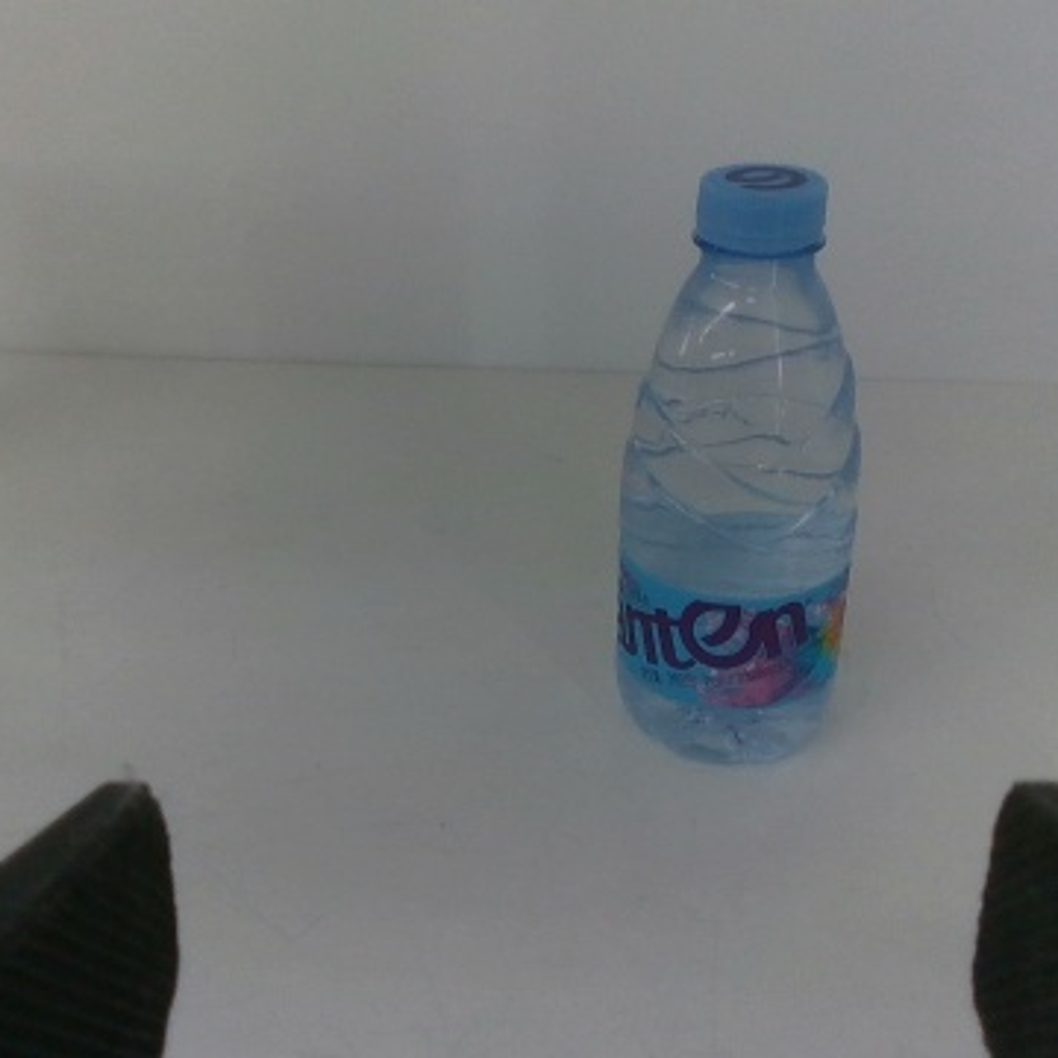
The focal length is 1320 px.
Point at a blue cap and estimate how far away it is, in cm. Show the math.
Location: (759, 201)
Opposite edges: (697, 210), (824, 210)
Span in the image = 824 - 697 = 127 px
Real span ≈ 3.0 cm
Distance = focal length * real span / span in the image = 1320 * 3.0 / 127 = 31.2 cm
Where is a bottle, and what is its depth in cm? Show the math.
Location: (739, 474)
Opposite edges: (723, 762), (758, 167)
Span in the image = sqrt((758 - 723)^2 + (762 - 167)^2) = 596 px
Real span ≈ 16.4 cm
Distance = focal length * real span / span in the image = 1320 * 16.4 / 596 = 36.3 cm
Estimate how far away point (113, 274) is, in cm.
63.4
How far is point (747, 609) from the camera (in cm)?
35.5
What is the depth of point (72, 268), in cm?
63.6
